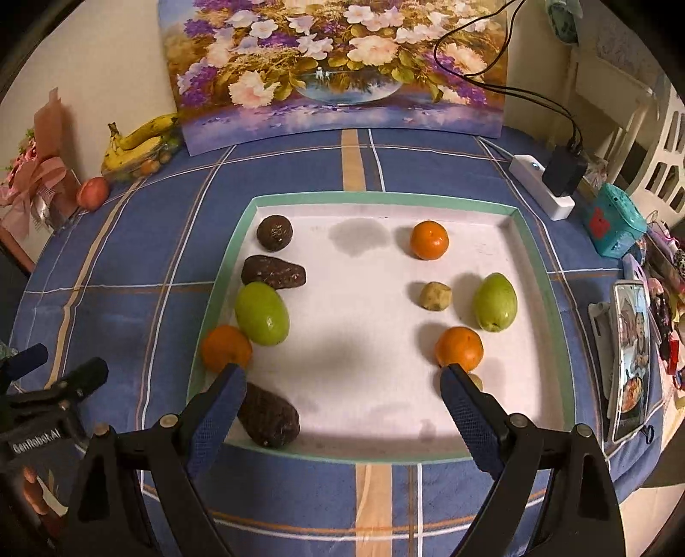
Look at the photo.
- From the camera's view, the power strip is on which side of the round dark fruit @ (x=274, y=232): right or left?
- Right
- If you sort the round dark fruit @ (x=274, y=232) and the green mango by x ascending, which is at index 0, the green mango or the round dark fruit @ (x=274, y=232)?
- The round dark fruit
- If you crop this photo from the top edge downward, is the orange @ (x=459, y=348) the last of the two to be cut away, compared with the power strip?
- Yes
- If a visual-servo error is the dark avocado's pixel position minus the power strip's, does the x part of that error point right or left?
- Left
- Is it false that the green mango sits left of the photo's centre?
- Yes
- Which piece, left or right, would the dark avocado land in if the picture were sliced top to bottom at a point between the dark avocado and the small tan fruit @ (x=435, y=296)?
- Left
